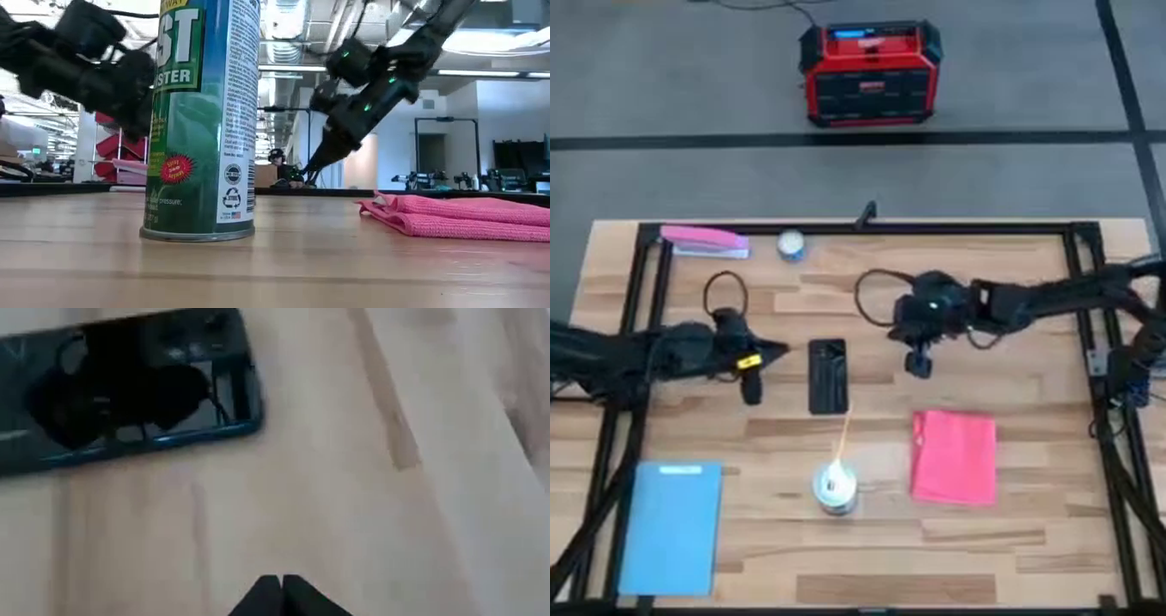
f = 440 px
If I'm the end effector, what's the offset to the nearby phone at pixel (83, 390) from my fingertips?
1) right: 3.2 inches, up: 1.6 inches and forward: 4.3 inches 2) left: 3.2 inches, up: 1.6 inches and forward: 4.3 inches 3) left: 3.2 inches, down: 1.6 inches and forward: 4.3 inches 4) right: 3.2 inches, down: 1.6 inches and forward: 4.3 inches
2)
